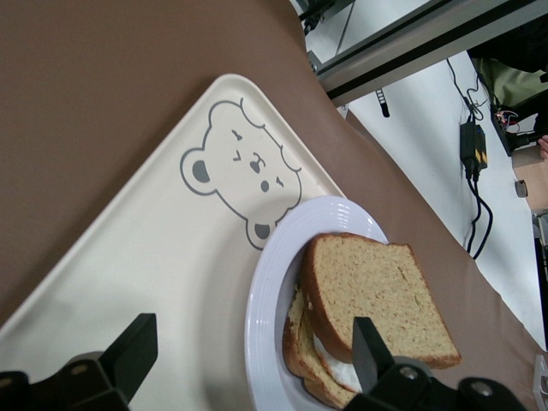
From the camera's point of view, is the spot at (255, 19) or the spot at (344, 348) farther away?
The spot at (255, 19) sits farther back.
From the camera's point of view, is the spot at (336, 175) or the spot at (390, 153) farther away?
The spot at (390, 153) sits farther back.
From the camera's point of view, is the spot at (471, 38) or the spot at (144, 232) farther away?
The spot at (471, 38) sits farther back.
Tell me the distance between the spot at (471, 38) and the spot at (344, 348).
Estimated: 263 millimetres.
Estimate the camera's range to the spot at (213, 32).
Somewhere near 276 millimetres.
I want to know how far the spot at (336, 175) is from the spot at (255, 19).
It's about 174 millimetres.
